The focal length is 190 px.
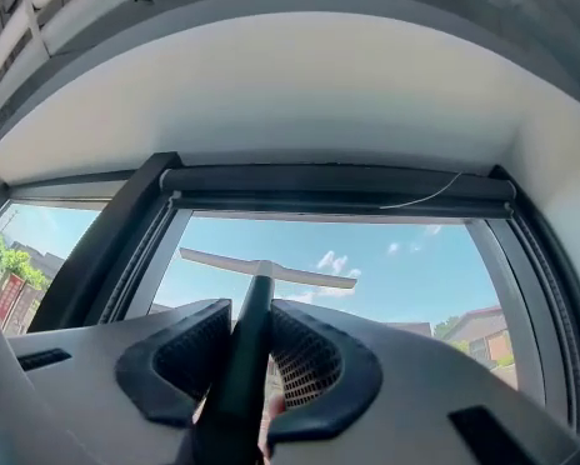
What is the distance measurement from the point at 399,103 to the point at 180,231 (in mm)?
512

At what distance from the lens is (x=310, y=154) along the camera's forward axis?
0.40m

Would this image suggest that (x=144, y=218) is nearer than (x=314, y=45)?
No

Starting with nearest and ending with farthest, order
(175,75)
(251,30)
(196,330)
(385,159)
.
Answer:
(196,330)
(251,30)
(175,75)
(385,159)

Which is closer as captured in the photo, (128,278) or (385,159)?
(128,278)

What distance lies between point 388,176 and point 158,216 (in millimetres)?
434

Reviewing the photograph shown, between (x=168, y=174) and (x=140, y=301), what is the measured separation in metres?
0.25

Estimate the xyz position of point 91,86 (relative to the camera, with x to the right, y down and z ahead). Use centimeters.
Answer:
(-44.5, -32.9, 20.3)

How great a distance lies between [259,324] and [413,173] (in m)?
0.38

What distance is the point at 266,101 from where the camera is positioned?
303 millimetres

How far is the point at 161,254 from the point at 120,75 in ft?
1.30

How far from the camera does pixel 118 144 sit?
342 millimetres

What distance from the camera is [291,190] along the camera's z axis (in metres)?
0.33

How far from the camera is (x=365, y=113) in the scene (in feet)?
1.06

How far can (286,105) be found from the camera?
0.31 meters

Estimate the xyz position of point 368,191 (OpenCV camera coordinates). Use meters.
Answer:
(0.140, -0.069, 0.328)

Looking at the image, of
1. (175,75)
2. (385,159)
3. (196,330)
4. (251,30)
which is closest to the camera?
(196,330)

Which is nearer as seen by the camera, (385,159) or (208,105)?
(208,105)

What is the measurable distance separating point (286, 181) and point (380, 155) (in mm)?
240

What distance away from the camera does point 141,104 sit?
10.67 inches

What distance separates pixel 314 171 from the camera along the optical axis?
0.33 m

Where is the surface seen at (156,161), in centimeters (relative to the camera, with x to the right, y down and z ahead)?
(-30.8, -16.1, 34.9)

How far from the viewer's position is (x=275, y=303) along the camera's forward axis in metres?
0.11
